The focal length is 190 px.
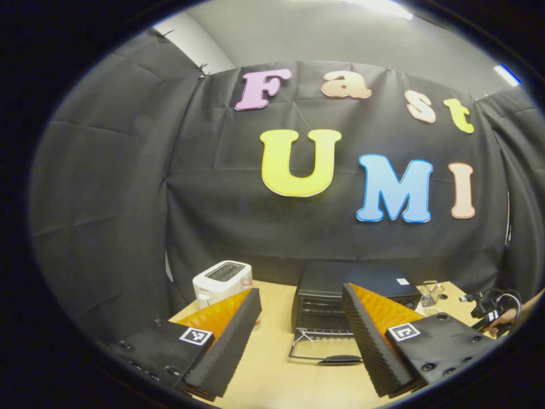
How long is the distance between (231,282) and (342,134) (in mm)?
763

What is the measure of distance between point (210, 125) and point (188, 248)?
0.746 meters

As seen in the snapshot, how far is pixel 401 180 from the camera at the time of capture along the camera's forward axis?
0.607 m

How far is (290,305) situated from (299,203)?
0.449 metres

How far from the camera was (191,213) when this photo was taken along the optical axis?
85.0cm

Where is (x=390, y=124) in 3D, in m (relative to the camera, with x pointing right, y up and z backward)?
(0.519, 0.420, -0.620)

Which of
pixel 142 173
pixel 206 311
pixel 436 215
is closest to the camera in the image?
pixel 206 311

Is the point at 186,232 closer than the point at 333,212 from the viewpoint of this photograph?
No

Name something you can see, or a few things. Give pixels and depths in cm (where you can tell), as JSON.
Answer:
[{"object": "toaster", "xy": [222, 279], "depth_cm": 50.4}, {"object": "oven", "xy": [325, 286], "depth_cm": 40.8}, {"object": "table", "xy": [273, 375]}]

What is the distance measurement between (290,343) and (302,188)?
61.9 centimetres

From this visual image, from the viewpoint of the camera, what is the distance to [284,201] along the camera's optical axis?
2.391 ft

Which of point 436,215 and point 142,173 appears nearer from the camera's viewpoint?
point 436,215

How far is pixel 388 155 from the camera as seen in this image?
2.056ft

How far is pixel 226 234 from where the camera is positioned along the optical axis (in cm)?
80.0

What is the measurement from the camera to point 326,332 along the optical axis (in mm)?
365

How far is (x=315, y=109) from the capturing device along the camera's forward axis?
0.723 metres

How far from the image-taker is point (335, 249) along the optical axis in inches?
26.71

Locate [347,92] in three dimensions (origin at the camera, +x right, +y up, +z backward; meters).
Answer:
(0.347, 0.636, -0.684)
